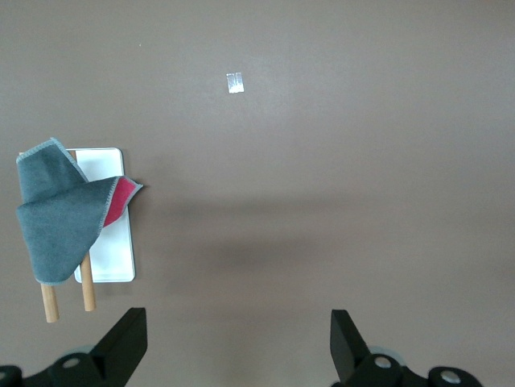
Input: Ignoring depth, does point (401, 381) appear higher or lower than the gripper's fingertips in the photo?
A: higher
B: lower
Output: B
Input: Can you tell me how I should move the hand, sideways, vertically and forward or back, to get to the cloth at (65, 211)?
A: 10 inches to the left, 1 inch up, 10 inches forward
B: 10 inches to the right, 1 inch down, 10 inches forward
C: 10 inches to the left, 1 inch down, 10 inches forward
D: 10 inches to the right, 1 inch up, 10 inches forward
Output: A
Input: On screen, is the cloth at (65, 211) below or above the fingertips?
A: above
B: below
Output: A
